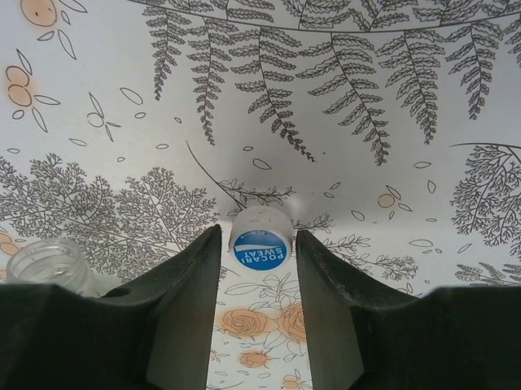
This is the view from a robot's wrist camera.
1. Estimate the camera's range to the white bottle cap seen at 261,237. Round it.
~14 cm
